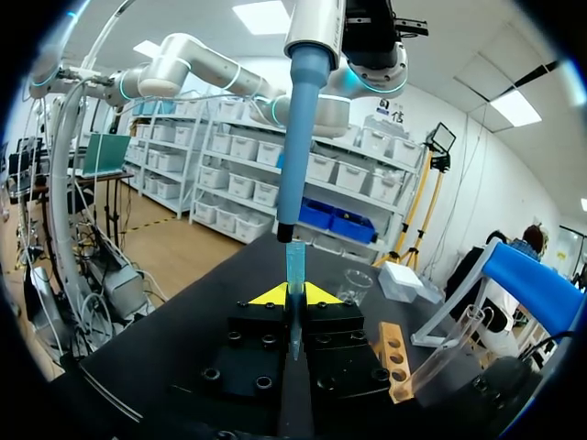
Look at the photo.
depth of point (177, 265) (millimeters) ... 1415
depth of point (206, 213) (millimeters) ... 2138
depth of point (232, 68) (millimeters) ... 435
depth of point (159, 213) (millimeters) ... 2221
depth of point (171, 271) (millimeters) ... 1299
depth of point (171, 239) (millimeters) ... 1743
